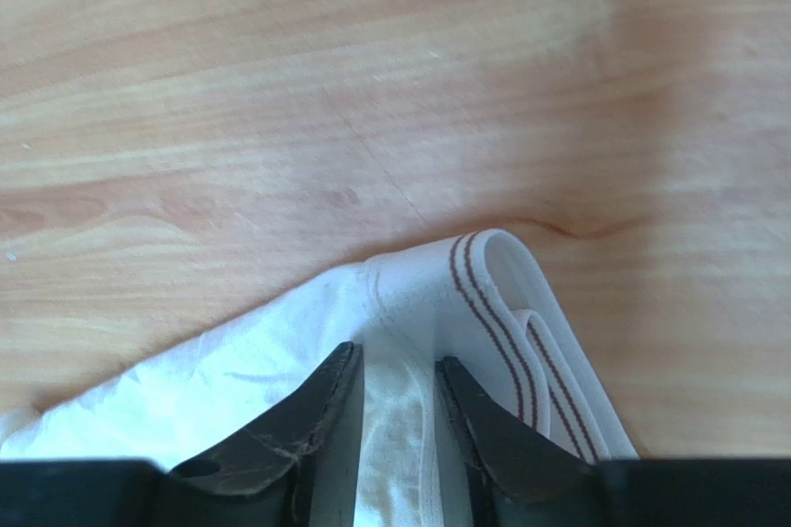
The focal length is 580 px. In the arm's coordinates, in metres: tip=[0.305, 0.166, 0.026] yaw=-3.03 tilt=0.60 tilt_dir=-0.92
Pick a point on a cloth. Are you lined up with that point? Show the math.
Cloth: pixel (453, 297)
Spot straight below the gripper: (404, 361)
Offset right in the picture ≈ 0.013 m
Offset up in the picture ≈ 0.020 m
Picture right, in the arm's axes = (cos(yaw), sin(yaw)) = (cos(-3.03), sin(-3.03)) = (-0.994, -0.111)
Picture up, in the arm's axes = (-sin(yaw), cos(yaw)) = (0.111, -0.994)
Move = offset right * picture right + offset up * picture up = 0.013 * (-0.994, -0.111) + 0.020 * (0.111, -0.994) = (-0.011, -0.021) m
Target = tip + move = (0.305, 0.166) + (-0.011, -0.021) = (0.294, 0.145) m
Length of the move = sqrt((-0.011)^2 + (-0.021)^2) = 0.024 m
Lined up (within 0.02 m)? 0.024 >= 0.02, so no
